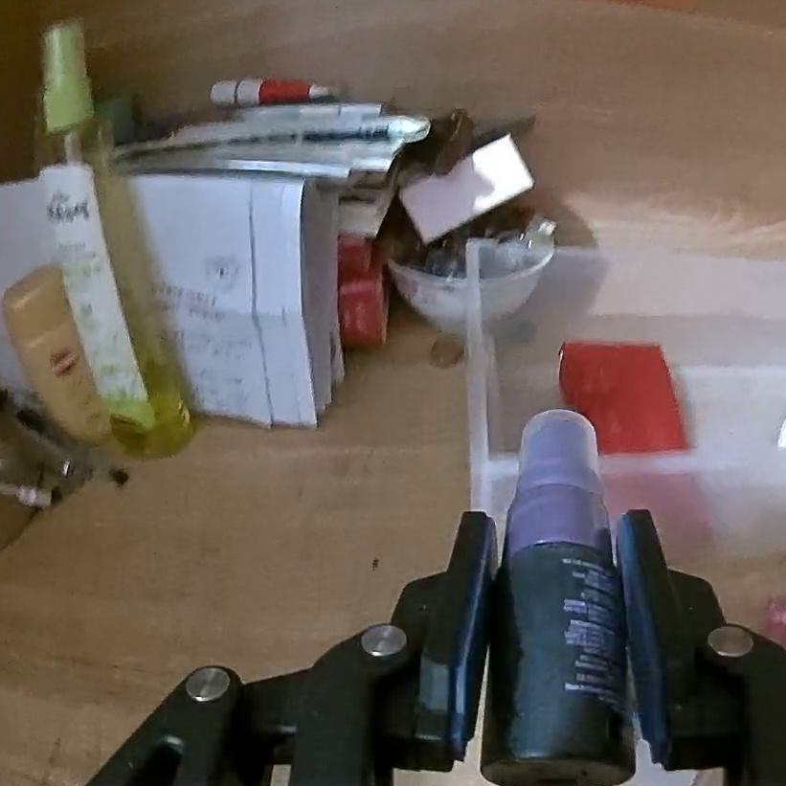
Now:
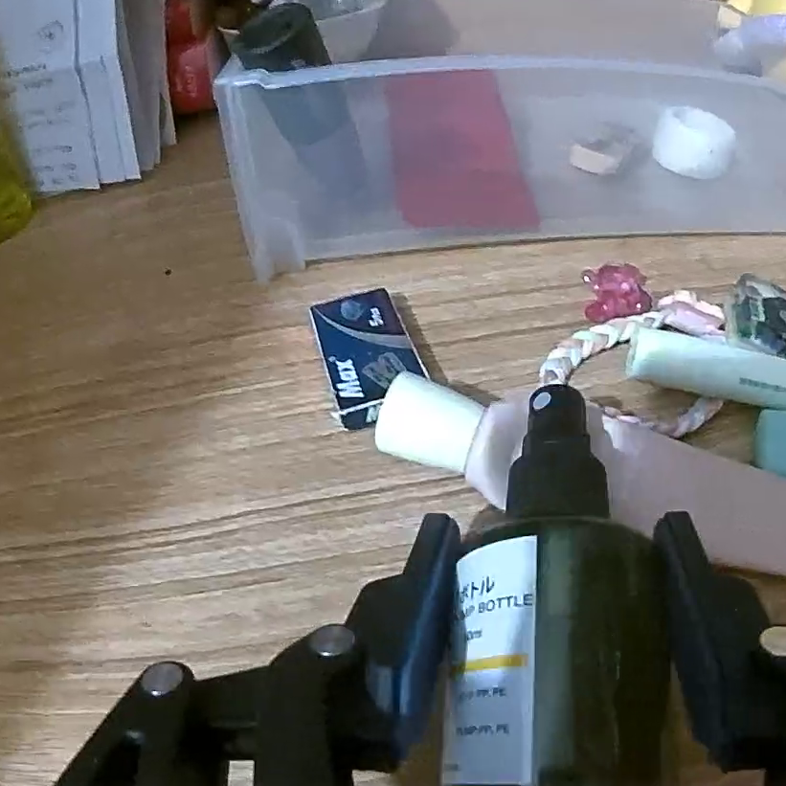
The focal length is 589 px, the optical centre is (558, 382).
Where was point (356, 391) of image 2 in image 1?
hidden
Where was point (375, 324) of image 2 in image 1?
hidden
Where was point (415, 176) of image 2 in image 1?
hidden
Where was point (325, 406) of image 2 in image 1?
hidden
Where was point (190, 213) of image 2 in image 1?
[382, 489]
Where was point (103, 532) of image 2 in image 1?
out of view
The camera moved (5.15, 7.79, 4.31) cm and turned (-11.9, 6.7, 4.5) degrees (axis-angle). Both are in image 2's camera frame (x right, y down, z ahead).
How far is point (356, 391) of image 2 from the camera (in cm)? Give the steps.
Same point in image 1: hidden, so can't triangulate
Depth ≈ 15.5 cm
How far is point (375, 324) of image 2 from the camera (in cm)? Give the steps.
Same point in image 1: hidden, so can't triangulate
Depth ≈ 17.3 cm
